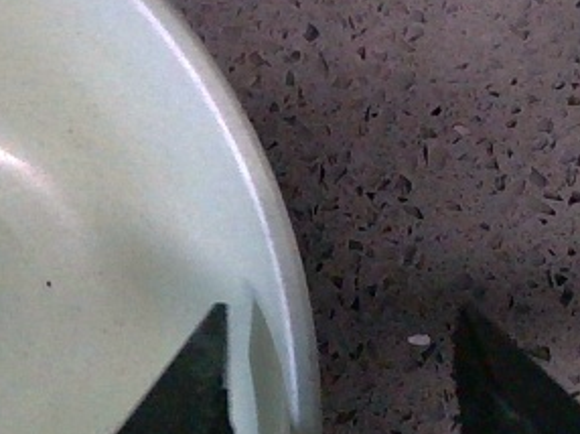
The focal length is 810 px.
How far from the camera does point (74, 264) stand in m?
0.124

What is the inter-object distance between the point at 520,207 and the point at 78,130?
0.069 metres

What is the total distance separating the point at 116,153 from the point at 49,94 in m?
0.012

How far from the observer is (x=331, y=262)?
128 mm

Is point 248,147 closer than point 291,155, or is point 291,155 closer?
point 248,147

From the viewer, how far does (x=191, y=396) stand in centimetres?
7.9

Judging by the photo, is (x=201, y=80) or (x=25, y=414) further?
(x=25, y=414)

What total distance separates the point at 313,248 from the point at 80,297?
0.037m

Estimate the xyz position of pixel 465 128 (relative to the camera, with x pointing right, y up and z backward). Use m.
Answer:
(0.028, 0.014, -0.129)

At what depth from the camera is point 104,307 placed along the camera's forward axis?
124 mm

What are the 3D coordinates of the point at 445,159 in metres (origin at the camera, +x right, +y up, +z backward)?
(0.024, 0.009, -0.129)

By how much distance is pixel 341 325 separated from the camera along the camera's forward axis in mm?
128

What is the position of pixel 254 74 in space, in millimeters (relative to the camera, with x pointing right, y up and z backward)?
(-6, 23, -130)

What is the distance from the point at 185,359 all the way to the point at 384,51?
0.219ft

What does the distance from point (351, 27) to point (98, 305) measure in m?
0.060

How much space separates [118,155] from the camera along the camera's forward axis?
11.3cm

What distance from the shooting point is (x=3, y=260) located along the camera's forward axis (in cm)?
12.5

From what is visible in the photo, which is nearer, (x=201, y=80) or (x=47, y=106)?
(x=201, y=80)

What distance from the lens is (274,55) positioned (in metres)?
0.130

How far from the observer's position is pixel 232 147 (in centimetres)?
7.8

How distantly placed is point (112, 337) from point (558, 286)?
6.9 cm
